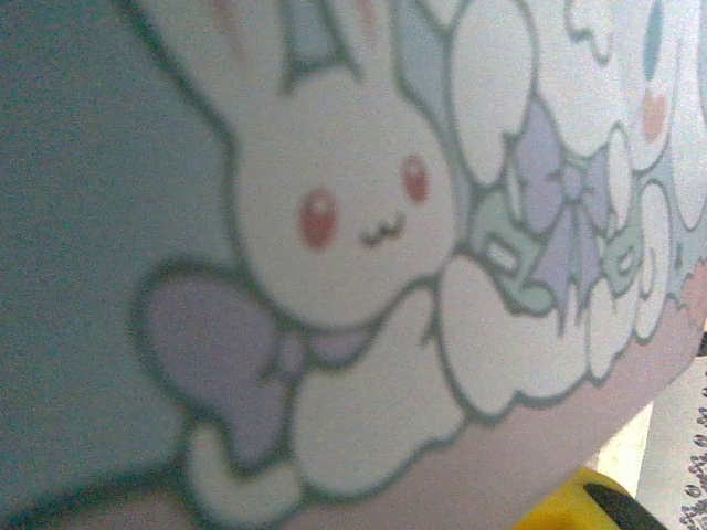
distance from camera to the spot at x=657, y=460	54 cm
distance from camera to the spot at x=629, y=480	45 cm
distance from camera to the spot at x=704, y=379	54 cm
